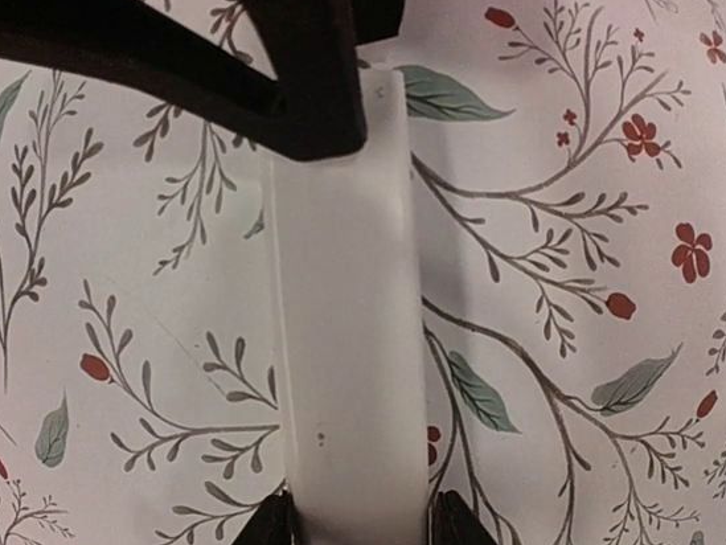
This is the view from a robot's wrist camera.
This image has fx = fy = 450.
The estimated depth of the spot at 33,68 from the camera is 11 cm.
The distance from the camera to the spot at 679,70 is 10 cm.
From where the picture was taken, the spot at 52,259 is about 11 cm away.
